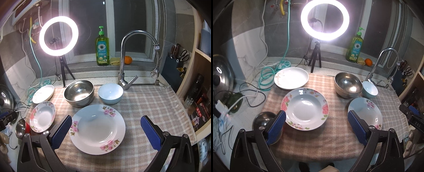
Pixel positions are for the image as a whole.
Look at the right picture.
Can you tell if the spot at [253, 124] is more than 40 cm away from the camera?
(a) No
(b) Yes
a
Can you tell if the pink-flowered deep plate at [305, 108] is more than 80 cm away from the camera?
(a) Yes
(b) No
b
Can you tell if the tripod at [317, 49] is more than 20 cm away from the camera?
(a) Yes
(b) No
a
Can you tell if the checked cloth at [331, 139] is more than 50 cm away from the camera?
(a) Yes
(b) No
b
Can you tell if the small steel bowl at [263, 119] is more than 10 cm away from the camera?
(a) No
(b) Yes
b
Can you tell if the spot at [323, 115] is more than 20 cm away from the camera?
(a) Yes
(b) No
a
